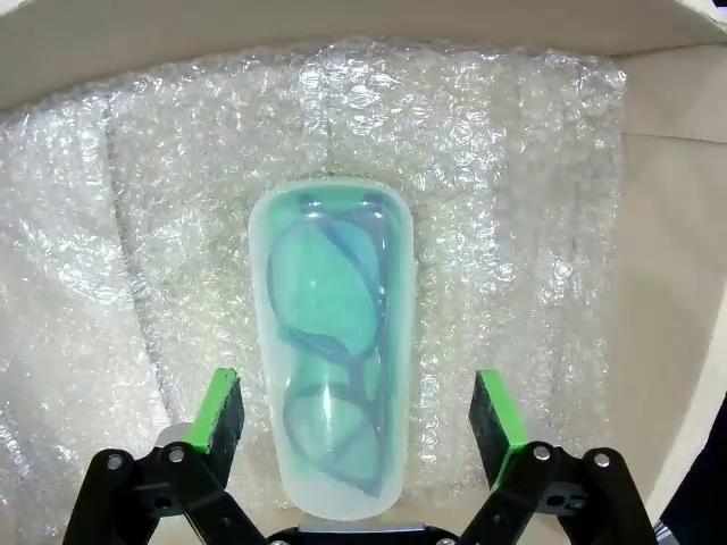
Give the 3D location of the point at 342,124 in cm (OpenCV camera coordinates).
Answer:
(-0.9, -6.2, 15.5)

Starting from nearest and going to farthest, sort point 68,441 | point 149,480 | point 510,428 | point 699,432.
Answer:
1. point 149,480
2. point 510,428
3. point 699,432
4. point 68,441

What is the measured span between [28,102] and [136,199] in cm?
7.0

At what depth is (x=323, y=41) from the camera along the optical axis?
0.136 metres

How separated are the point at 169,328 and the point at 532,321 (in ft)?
0.567

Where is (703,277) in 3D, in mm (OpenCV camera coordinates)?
(137, -1, 126)

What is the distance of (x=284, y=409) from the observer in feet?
0.573

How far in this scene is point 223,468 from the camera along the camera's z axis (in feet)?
0.344

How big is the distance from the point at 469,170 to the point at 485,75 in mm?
43

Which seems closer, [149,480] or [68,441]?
[149,480]

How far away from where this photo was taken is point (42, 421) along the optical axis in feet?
0.579

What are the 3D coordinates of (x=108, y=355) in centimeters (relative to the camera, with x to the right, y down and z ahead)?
(-12.5, 3.7, 17.1)

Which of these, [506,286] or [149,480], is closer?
[149,480]

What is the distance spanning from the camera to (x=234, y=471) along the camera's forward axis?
0.202 metres

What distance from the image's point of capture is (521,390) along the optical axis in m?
0.201

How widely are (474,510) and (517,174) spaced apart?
0.603 feet

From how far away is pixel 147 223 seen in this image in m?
0.157

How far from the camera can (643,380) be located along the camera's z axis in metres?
0.155

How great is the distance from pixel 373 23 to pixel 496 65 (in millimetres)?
60

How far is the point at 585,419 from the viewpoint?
0.185 metres

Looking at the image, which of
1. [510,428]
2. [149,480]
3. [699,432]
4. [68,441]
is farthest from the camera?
[68,441]

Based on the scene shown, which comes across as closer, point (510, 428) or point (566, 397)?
point (510, 428)

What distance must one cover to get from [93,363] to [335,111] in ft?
0.543
